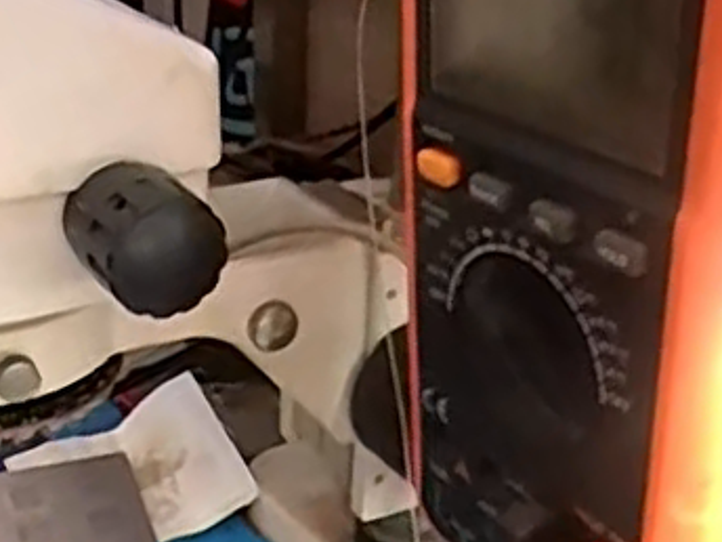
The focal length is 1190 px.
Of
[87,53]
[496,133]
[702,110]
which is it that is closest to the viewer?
[702,110]

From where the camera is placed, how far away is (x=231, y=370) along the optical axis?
0.637 metres

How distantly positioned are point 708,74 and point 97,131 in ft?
0.486

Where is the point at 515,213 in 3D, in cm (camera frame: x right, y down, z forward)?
(3.1, -1.2, 24.7)

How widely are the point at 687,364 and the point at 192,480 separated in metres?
0.341

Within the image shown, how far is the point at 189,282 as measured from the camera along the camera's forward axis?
0.281 m

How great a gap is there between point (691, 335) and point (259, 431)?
0.416 m

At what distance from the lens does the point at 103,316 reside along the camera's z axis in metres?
0.328

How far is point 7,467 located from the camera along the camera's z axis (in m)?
0.532

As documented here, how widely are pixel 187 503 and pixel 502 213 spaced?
0.311 metres

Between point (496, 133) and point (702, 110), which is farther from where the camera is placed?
point (496, 133)

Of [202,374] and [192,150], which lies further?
[202,374]

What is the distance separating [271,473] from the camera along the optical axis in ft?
1.792

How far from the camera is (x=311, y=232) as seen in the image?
1.234 ft

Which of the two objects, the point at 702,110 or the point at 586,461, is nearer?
the point at 702,110

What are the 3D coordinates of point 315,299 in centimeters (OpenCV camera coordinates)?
(-1.4, 0.9, 37.2)

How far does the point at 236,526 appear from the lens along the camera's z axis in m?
0.518

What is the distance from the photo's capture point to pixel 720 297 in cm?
21.9

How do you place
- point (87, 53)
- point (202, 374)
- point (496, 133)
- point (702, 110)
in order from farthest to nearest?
1. point (202, 374)
2. point (87, 53)
3. point (496, 133)
4. point (702, 110)

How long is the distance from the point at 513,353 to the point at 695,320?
0.053 meters

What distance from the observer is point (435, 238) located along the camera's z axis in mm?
274

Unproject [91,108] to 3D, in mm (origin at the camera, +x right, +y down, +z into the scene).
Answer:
(-66, -40, 285)

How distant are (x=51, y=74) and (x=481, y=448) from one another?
0.136 metres
